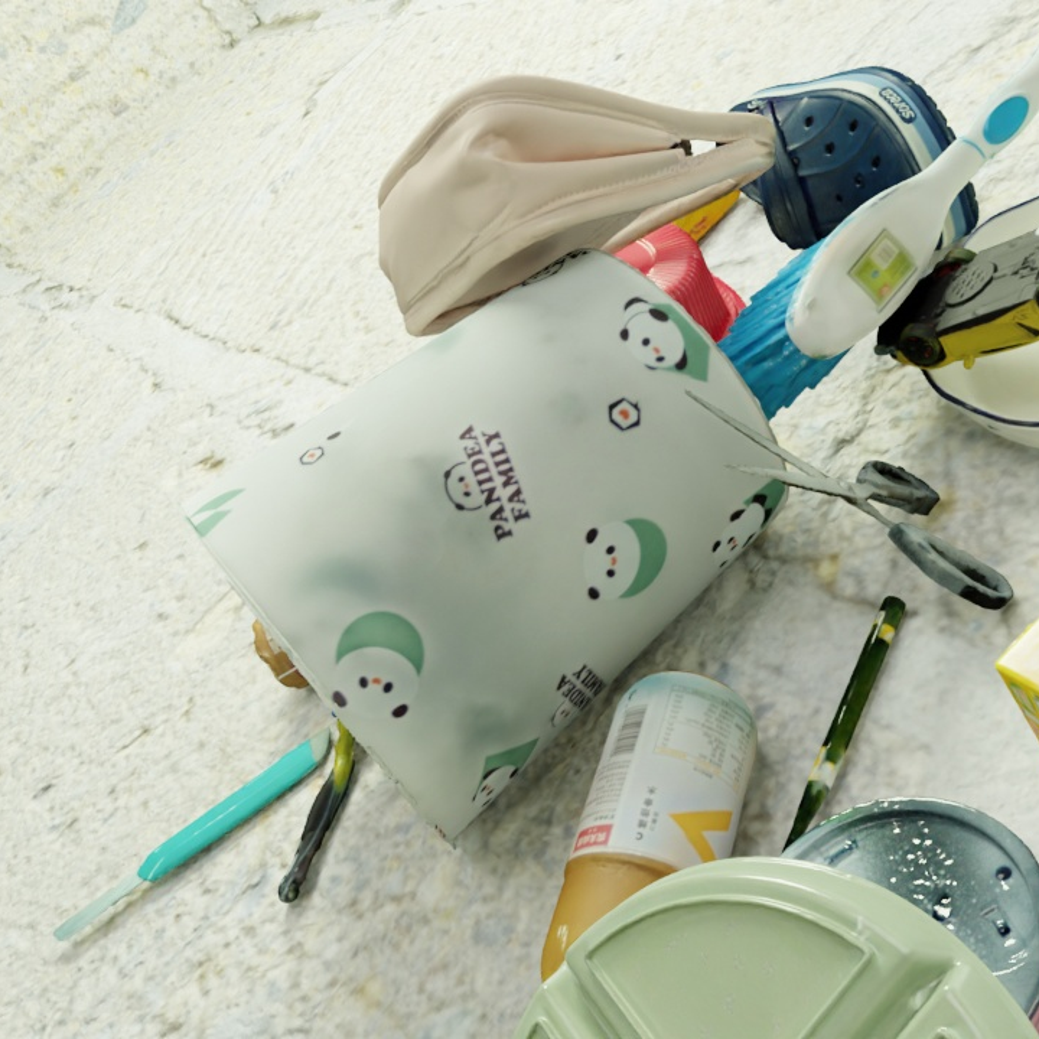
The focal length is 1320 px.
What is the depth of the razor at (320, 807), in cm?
78.3
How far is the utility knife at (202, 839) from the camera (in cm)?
83.5
